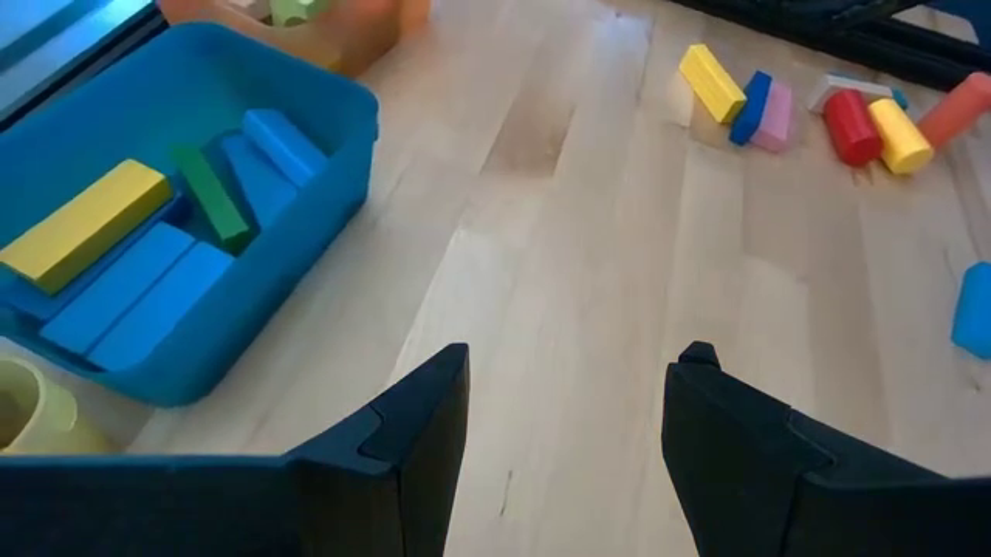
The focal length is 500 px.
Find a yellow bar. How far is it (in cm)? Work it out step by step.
Pixel: (64, 245)
Edges: (69, 201), (106, 251)
Apparent size = √((106 − 69)² + (251 − 201)²) = 62 px
Physical size ≈ 3.0 cm
Depth = focal length × physical size / apparent size = 500 × 3.0 / 62 = 24.2 cm
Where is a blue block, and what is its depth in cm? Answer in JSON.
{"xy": [78, 327], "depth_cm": 22.9}
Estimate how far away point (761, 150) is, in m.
0.402
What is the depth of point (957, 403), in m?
0.305
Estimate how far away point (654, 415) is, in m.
0.270
